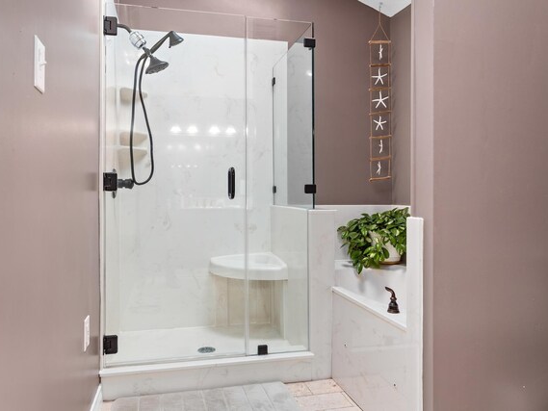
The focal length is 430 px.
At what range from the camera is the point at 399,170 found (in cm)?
329

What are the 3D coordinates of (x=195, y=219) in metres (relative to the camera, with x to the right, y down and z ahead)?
(-0.48, 0.09, 2.61)

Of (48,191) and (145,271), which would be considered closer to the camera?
(48,191)

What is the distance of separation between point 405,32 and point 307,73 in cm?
98

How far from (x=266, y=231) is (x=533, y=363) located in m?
1.50

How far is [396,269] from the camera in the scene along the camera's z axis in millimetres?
2665

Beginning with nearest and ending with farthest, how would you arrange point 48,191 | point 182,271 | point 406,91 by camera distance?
1. point 48,191
2. point 182,271
3. point 406,91

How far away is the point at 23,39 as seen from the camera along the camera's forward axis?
1.00m

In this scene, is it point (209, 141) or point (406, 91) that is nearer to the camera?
point (209, 141)

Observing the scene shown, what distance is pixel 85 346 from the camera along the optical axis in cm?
182

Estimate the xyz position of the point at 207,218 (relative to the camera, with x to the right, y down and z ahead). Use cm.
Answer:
(-41, 8, 262)

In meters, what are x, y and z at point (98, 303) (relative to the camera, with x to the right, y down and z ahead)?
(-0.89, 0.50, 2.16)

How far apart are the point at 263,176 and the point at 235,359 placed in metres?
1.09

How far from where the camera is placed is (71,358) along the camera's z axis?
1.55 m

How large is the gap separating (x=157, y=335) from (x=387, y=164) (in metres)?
2.12

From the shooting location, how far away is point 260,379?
2392 mm

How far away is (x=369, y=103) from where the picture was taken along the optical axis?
339 cm

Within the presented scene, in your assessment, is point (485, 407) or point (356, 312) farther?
point (356, 312)

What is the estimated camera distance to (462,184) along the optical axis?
156cm

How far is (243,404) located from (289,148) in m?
1.51

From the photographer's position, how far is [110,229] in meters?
2.30

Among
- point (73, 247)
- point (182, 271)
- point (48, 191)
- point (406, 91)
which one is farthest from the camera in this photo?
point (406, 91)

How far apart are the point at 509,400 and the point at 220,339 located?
1.49 metres
